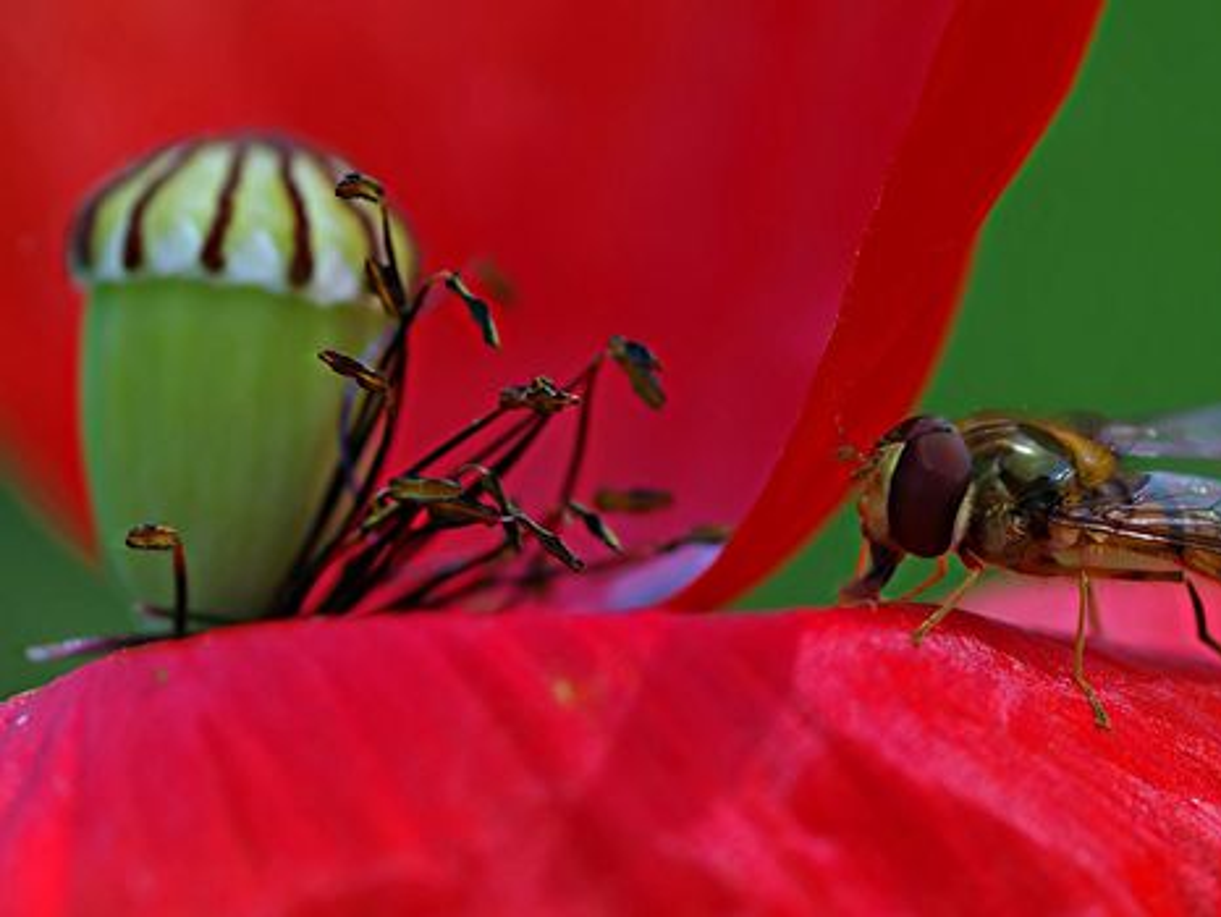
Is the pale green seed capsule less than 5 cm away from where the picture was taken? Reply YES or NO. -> NO
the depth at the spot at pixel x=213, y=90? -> 10.0 cm
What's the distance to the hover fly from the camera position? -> 8.0 cm
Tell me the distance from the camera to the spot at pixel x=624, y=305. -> 9.5 cm
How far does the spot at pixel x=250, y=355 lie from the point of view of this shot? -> 8.2 cm
